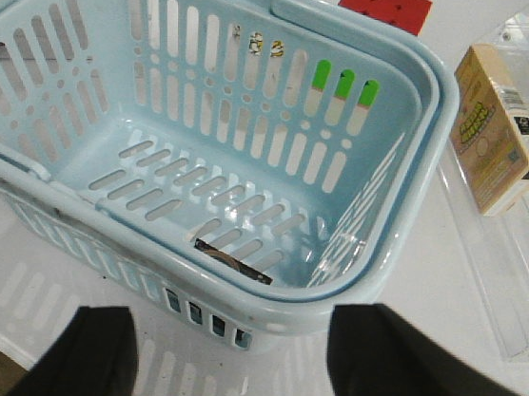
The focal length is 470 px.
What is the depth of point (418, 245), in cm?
44.7
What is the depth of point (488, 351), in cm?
39.5
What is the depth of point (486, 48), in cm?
47.3
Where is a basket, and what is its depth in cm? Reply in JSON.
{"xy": [229, 154], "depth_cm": 46.9}
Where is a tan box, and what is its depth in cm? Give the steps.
Pixel: (489, 137)
Edge pixels: (489, 45), (489, 215)
Size in pixels = 215 − 45 = 170 px
True size ≈ 17.2 cm
Depth = focal length × true size / size in pixels = 470 × 17.2 / 170 = 47.6 cm
